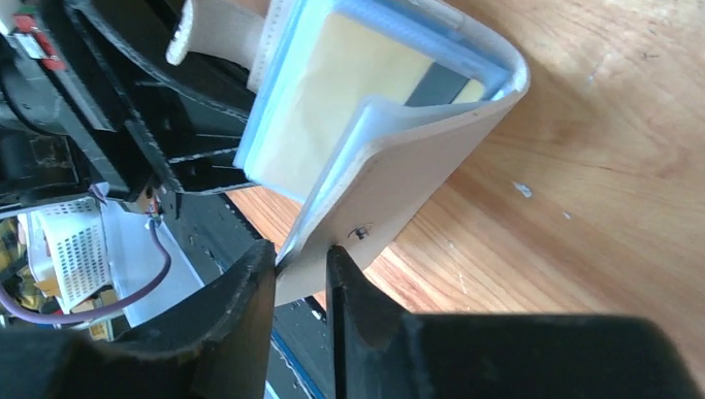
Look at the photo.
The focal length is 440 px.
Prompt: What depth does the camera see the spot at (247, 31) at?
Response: The spot at (247, 31) sits about 162mm away.

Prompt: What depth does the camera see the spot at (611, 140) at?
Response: The spot at (611, 140) sits about 127mm away.

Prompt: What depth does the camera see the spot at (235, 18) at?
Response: The spot at (235, 18) sits about 159mm away.

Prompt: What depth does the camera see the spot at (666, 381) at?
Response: The spot at (666, 381) sits about 34mm away.

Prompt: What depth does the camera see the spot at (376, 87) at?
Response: The spot at (376, 87) sits about 143mm away.

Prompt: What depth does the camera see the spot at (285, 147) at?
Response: The spot at (285, 147) sits about 162mm away.

